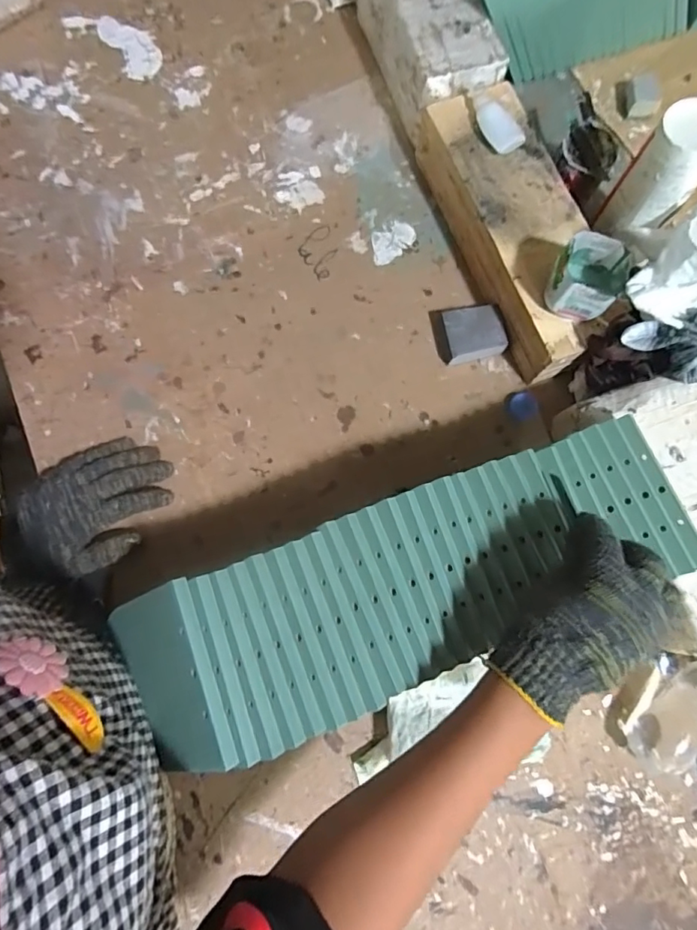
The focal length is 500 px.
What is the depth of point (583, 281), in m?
0.475
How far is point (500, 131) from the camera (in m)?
0.551
